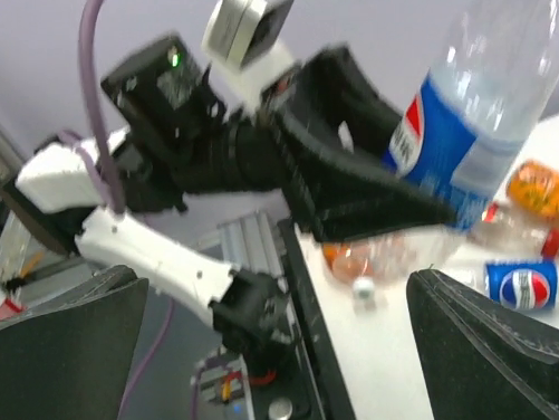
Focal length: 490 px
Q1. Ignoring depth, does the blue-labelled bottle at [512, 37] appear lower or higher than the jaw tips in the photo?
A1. Higher.

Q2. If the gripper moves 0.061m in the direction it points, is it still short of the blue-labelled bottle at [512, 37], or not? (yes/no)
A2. Yes.

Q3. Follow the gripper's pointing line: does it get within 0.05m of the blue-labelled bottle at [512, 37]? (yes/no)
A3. No.

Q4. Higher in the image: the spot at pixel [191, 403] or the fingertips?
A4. The fingertips.

